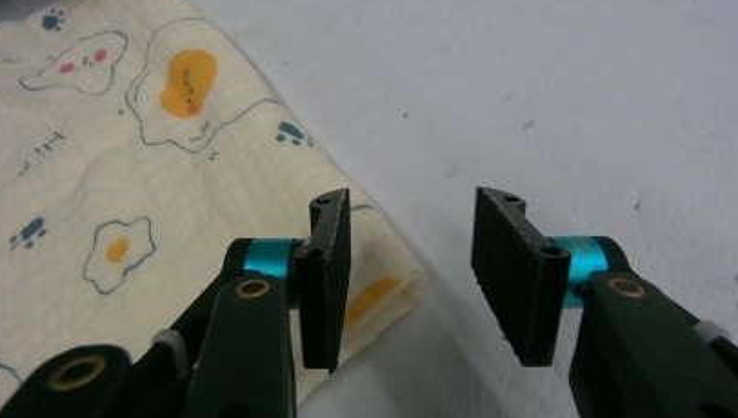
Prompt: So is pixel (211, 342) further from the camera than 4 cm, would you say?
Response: yes

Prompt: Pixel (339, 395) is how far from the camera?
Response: approx. 11.0 cm

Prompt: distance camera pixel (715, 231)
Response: approx. 10.8 cm

